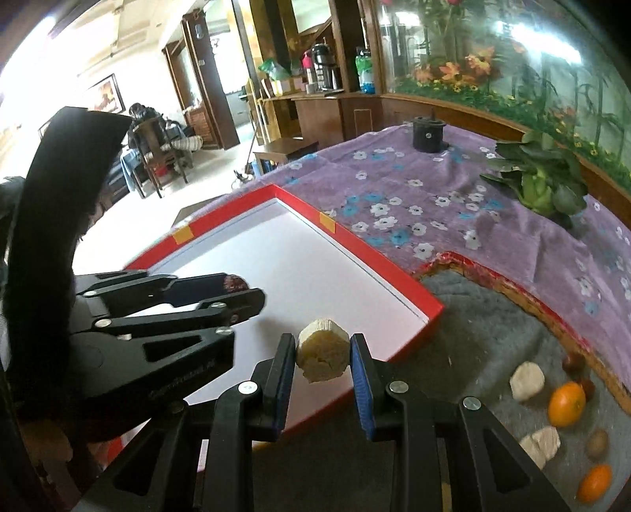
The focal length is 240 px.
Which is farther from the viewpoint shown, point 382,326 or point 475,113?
point 475,113

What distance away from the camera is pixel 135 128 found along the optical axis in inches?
66.45

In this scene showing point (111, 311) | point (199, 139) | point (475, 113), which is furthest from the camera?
point (199, 139)

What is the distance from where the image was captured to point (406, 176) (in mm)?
316

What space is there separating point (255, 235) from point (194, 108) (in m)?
4.339

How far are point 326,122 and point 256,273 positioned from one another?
147.1 centimetres

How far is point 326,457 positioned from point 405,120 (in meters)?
1.458

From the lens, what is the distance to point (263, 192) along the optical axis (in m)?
0.298

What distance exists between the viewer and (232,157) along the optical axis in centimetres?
274.3

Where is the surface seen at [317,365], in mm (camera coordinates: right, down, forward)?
(0, 42, 114)

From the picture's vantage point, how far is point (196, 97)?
2.786 metres

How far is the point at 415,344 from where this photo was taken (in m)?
0.138

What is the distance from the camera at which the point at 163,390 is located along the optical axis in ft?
0.203

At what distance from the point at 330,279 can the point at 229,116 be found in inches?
150.92

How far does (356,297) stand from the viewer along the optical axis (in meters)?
0.188

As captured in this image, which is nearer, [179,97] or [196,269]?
[196,269]

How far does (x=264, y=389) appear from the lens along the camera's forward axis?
8.0cm

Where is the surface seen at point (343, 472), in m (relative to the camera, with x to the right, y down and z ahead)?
(0.014, 0.111, 0.108)

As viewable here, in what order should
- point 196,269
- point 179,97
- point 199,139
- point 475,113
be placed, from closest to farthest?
point 196,269 → point 475,113 → point 199,139 → point 179,97

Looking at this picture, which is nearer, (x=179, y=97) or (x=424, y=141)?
(x=424, y=141)

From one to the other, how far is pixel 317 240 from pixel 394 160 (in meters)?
0.234

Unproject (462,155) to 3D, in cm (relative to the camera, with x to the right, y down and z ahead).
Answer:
(27.2, -23.7, 35.7)

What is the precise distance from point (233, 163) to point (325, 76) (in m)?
1.699
